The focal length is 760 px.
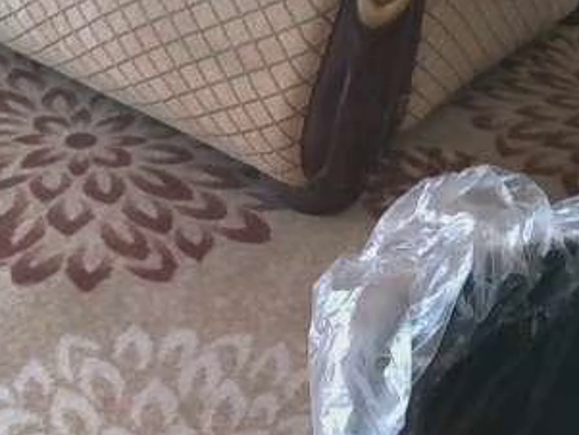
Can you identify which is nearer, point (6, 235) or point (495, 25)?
point (6, 235)

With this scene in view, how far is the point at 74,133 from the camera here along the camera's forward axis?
99.3cm

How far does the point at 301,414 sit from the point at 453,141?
1.778ft

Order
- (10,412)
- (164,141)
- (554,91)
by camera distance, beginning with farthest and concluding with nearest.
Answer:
(554,91)
(164,141)
(10,412)

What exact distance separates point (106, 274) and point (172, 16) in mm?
282

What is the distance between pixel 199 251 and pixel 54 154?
25.6cm

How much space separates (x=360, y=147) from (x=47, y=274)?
35.8 centimetres

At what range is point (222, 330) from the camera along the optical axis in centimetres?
72.5

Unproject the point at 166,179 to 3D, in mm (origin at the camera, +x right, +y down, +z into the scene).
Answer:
(-149, -44, 926)

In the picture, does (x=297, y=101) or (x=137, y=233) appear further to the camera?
(x=137, y=233)

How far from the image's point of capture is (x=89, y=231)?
83.0 cm

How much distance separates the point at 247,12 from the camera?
2.540 ft

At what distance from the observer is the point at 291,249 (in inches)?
32.90

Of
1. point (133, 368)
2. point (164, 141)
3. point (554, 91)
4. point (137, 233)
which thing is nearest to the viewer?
point (133, 368)

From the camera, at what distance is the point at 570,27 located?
4.709 feet

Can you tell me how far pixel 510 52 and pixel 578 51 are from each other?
0.225 meters

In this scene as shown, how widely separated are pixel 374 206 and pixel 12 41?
0.524 m

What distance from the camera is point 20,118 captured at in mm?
1013

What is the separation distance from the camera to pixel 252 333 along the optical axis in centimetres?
72.6

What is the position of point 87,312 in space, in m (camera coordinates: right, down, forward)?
(-0.196, 0.093, 0.729)

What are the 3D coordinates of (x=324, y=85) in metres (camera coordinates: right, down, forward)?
(0.034, -0.128, 0.765)

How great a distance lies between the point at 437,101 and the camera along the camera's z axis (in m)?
1.025

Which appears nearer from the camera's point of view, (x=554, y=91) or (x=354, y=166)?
(x=354, y=166)
